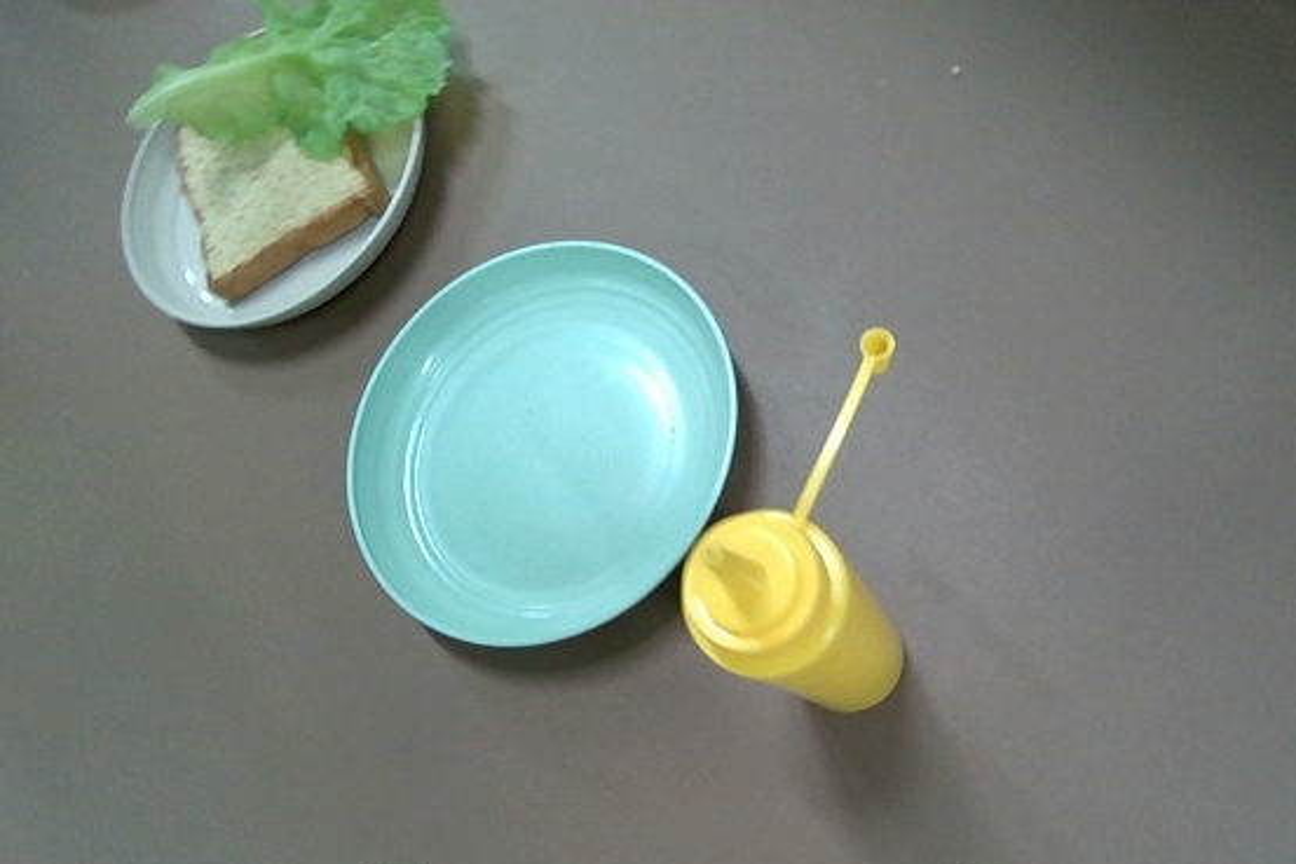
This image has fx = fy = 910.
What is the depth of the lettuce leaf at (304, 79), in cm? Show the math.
True span ≈ 15.4 cm
Edge pixels: (153, 79), (446, 79)
Span in pixels = 446 - 153 = 293 px
Depth = focal length × true span / span in pixels = 910 × 15.4 / 293 = 47.8 cm
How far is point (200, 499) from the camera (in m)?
0.49
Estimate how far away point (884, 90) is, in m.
0.44
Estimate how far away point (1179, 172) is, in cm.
39.4
